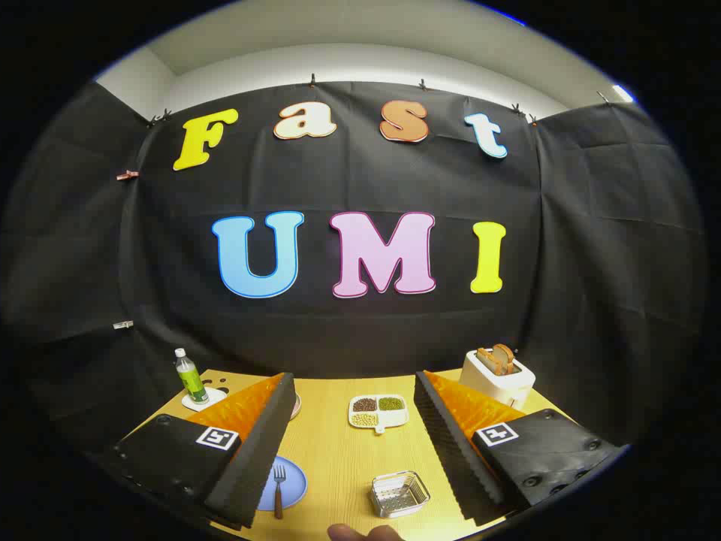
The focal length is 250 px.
The white toaster located at (499,376) has a depth from the camera of 17.2 in.
When pixel (447,357) and the green bottle located at (190,376) are compared by camera distance, the farther is pixel (447,357).
Relative to the camera, pixel (457,341) sits at a depth of 32.2 in.
Relative to the camera, pixel (360,463) sits at a depth of 13.9 in.
The distance between the camera and pixel (259,267) comes out to 29.4 in.
